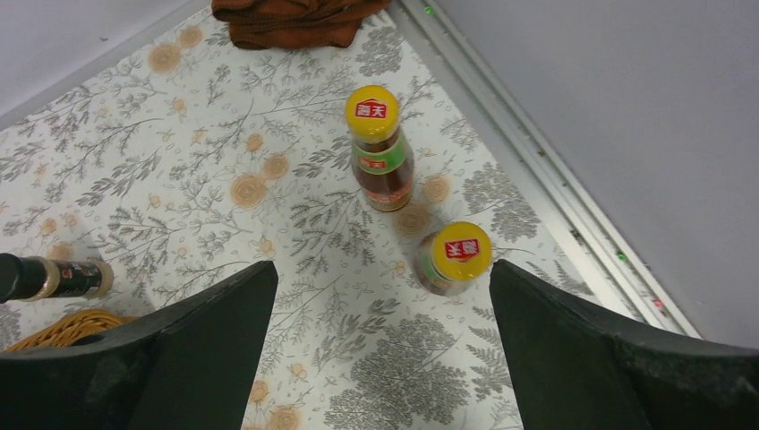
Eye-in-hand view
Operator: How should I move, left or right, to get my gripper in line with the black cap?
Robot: left
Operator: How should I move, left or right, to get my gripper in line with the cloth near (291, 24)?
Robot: left
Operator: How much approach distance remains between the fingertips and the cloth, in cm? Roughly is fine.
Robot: 36
